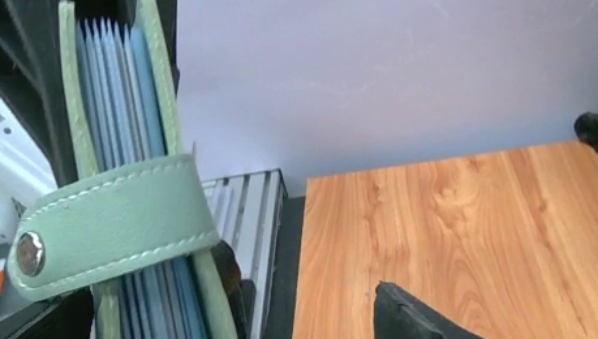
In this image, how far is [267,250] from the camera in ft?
2.084

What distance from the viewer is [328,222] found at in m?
0.654

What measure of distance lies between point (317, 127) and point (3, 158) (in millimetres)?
397

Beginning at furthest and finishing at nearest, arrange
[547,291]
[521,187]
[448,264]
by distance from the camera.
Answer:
[521,187]
[448,264]
[547,291]

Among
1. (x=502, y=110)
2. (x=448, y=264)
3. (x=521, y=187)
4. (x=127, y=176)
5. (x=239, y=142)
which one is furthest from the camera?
(x=239, y=142)

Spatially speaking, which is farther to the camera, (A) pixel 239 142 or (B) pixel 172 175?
(A) pixel 239 142

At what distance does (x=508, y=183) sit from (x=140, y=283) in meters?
0.590

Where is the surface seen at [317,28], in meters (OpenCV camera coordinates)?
(0.019, -0.159, 0.656)

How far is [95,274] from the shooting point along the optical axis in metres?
0.110

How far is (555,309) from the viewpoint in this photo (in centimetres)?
49.2

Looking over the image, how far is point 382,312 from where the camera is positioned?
0.136m

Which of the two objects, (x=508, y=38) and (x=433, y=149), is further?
(x=433, y=149)

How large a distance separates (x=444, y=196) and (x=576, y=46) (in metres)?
0.213

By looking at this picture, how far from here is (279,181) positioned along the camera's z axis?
75.2 cm

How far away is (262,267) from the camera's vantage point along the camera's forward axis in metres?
0.615

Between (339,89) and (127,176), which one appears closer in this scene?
(127,176)

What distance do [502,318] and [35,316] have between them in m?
0.461

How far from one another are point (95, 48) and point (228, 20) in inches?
21.53

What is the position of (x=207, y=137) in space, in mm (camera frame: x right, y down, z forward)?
(-122, -42, 747)

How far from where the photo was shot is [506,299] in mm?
512

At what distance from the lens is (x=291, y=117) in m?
0.722

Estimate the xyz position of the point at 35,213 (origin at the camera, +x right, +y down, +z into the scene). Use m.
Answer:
(-0.056, 0.009, 0.116)

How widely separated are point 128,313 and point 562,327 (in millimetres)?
453
